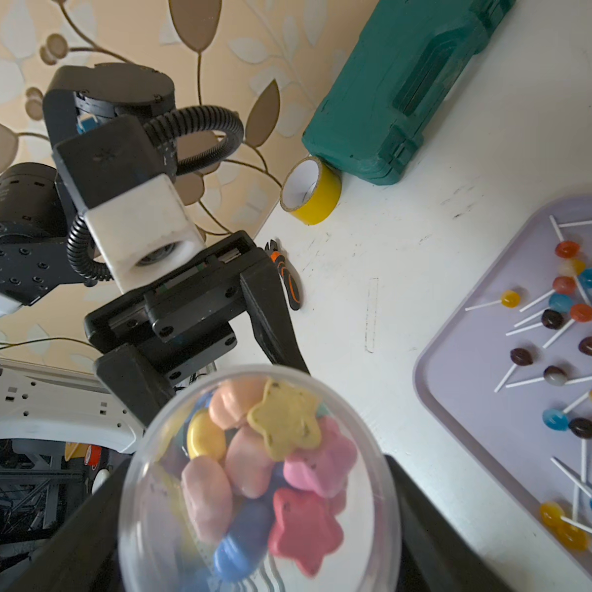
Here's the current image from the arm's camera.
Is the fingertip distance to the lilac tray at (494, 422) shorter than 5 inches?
no
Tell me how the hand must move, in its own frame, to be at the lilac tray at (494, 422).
8.3 inches right, 5.3 inches down and 5.8 inches forward
